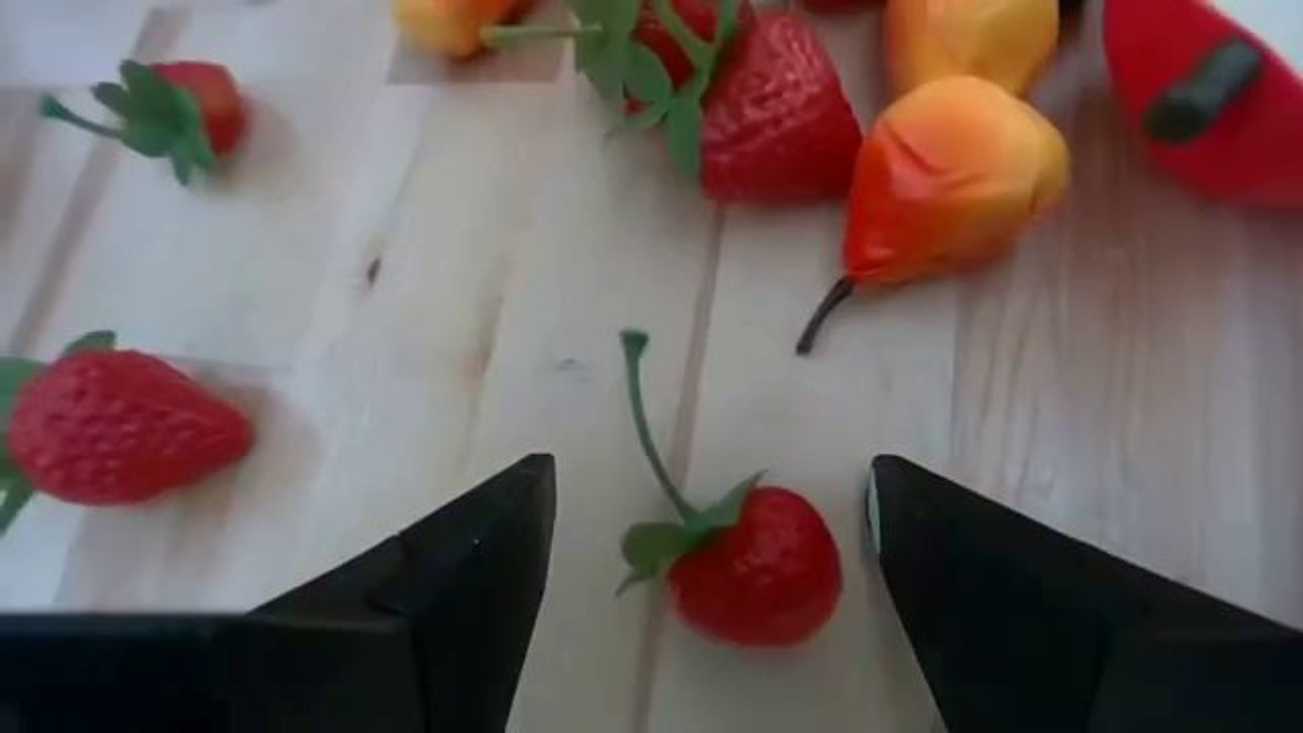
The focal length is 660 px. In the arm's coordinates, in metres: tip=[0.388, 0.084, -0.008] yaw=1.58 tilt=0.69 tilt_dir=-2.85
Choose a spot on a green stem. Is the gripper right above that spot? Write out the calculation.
Green stem: at (650, 426)
Where the gripper would land: (723, 487)
Error right in the picture ≈ -0.013 m
Error up in the picture ≈ 0.012 m
Picture right, in the arm's axes = (cos(yaw), sin(yaw)) = (cos(1.58), sin(1.58)) = (-0.009, 1.000)
Picture up, in the arm's axes = (-sin(yaw), cos(yaw)) = (-1.000, -0.009)
Move = error right * picture right + error up * picture up = -0.013 * (-0.009, 1.000) + 0.012 * (-1.000, -0.009) = (-0.012, -0.013) m
Goal = tip + move = (0.388, 0.084) + (-0.012, -0.013) = (0.376, 0.071) m
Length of the move = sqrt((-0.012)^2 + (-0.013)^2) = 0.018 m
Lined up (within 0.02 m)? 0.018 < 0.02, so yes
